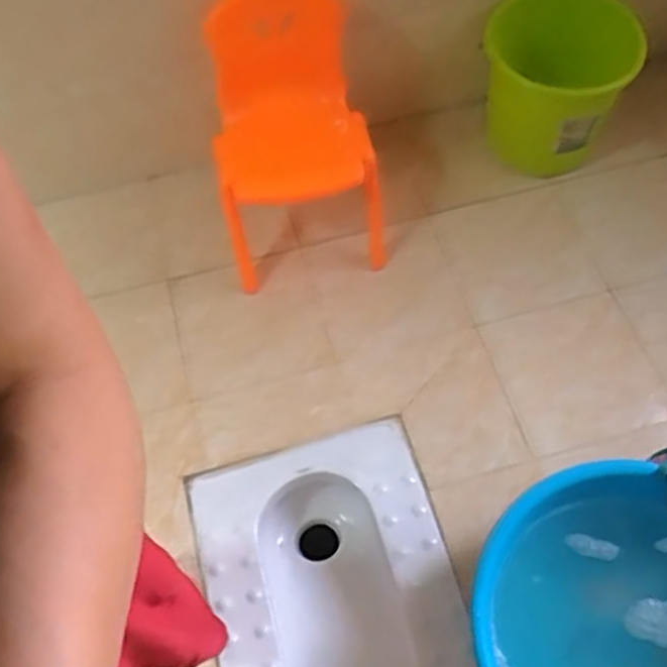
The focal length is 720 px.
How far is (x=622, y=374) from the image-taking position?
4.620ft

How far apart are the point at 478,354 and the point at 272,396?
16.76 inches

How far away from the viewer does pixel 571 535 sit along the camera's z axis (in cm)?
117.5

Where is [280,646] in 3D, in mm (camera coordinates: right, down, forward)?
(-93, 545, 1271)

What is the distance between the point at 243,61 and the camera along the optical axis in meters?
1.335

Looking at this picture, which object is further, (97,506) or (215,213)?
(215,213)

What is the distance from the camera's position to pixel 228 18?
1.299m

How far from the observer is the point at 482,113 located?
1.564 m

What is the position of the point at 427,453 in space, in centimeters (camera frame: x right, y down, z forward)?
(17.7, 22.6, 136.8)

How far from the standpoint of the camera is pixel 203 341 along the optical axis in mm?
1461

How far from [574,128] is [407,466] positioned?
2.516 ft

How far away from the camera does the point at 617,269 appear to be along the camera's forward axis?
159.6 centimetres

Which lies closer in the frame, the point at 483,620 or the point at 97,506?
the point at 97,506

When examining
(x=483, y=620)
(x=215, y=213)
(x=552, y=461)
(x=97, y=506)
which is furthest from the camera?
(x=215, y=213)

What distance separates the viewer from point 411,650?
4.050 feet

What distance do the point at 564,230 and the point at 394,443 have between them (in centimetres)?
64.8

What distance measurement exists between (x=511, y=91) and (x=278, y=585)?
1.074 meters

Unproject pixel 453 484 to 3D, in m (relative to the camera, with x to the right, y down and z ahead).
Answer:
(0.222, 0.280, 1.347)

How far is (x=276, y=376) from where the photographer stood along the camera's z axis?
145.6cm

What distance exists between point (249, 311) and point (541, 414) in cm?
63.0

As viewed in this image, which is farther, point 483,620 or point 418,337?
point 418,337

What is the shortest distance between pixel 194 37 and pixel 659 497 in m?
1.126

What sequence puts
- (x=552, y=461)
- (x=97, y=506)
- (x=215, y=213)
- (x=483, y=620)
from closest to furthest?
(x=97, y=506) → (x=483, y=620) → (x=552, y=461) → (x=215, y=213)
